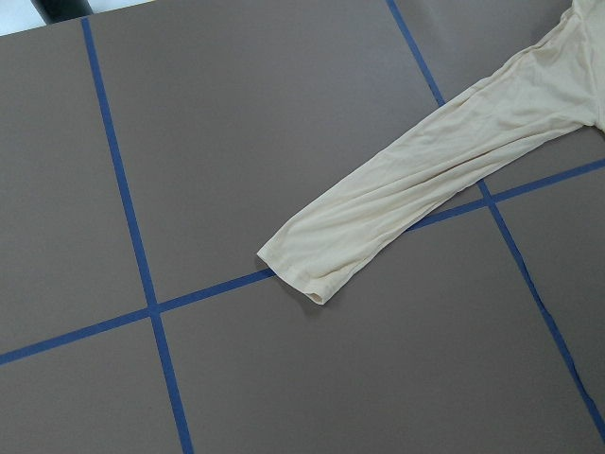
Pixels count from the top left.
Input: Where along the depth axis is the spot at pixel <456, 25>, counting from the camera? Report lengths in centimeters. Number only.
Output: 59.8
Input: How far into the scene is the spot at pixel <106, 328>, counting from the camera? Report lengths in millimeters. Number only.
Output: 459
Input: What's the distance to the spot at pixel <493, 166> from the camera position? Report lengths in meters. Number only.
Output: 0.537
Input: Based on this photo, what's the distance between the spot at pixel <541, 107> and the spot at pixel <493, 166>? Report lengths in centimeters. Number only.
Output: 11.3
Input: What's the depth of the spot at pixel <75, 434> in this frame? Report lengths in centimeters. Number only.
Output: 42.8
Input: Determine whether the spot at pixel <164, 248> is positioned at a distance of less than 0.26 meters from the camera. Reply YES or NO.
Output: NO
